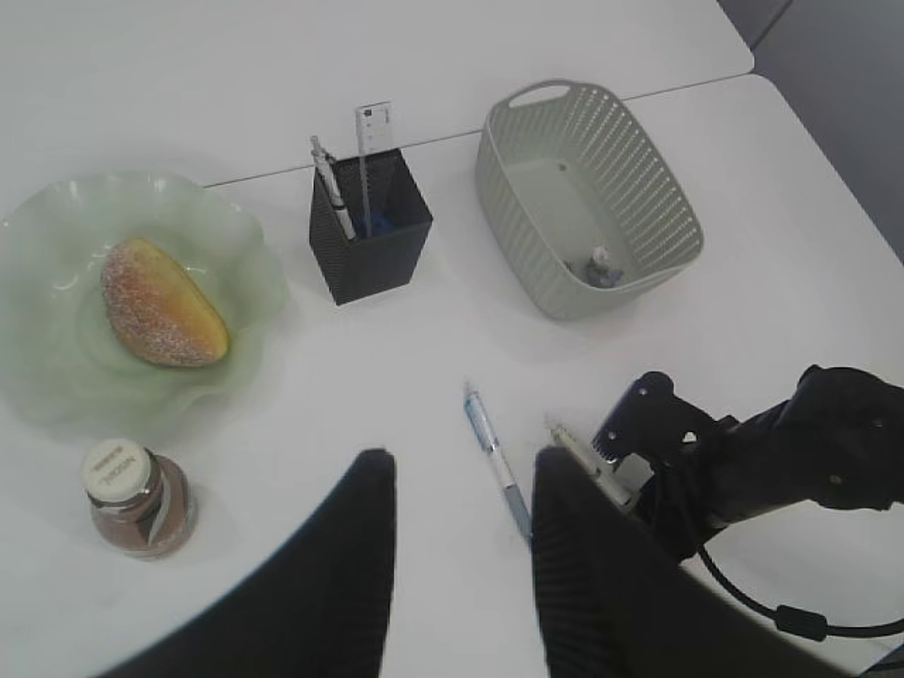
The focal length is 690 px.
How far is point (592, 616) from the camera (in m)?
0.077
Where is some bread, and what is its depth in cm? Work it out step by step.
Pixel: (161, 317)
Opposite edges: (110, 252), (199, 365)
Apparent span = √((199 − 110)² + (365 − 252)²) = 144 px
Real span ≈ 10.9 cm
Depth = focal length × real span ÷ apparent span = 690 × 10.9 ÷ 144 = 52.2 cm
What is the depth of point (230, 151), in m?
0.665
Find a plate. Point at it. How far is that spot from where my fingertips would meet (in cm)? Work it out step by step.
Where the fingertips would meet: at (467, 498), depth ≈ 12.0 cm
Plate: at (71, 375), depth ≈ 53.2 cm
Forward = object depth − fingertip depth = 53.2 − 12.0 = 41.2 cm
Right of the fingertips ≈ -29.3 cm
Down from the fingertips ≈ 1.3 cm
Total distance = √(forward² + right² + down²) = √(41.2² + (-29.3)² + 1.3²) = 50.6 cm
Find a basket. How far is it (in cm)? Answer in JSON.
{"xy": [575, 180], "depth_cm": 74.7}
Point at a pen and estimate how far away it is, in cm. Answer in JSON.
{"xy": [475, 410], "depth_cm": 59.8}
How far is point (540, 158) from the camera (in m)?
0.743
